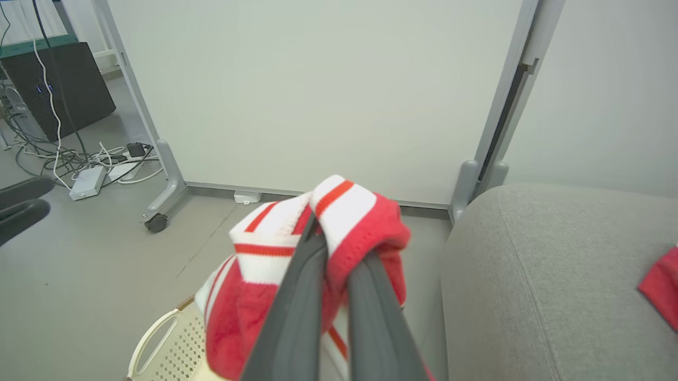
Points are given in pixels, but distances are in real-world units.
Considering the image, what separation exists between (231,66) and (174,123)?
0.29 m

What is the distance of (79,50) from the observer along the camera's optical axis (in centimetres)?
150.7

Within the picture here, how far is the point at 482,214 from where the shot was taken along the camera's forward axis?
0.43 meters

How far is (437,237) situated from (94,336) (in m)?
0.93

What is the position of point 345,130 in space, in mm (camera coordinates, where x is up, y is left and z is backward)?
(159, -25, -718)

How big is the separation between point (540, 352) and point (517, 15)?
600 millimetres

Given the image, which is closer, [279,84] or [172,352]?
[172,352]

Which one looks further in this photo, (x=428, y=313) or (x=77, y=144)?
(x=77, y=144)

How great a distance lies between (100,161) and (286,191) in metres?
1.00

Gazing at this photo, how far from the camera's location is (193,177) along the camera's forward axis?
922 millimetres

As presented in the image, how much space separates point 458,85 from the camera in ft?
1.98

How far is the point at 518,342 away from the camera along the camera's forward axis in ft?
0.85

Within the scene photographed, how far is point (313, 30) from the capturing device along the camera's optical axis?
0.59 metres

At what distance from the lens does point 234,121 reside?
29.95 inches

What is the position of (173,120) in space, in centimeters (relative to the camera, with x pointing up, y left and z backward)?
(21.0, 50.6, -79.6)

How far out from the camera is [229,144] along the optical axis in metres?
0.81

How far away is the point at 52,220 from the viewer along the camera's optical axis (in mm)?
885

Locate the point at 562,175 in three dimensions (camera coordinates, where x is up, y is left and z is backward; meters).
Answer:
(0.035, -0.614, -0.681)

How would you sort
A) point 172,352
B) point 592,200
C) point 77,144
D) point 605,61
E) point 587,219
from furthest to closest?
1. point 77,144
2. point 605,61
3. point 172,352
4. point 592,200
5. point 587,219

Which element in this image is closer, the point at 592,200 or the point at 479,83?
the point at 592,200

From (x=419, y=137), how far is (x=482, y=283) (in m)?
0.44

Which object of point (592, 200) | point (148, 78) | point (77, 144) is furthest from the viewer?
point (77, 144)

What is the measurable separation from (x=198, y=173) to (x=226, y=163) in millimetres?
133
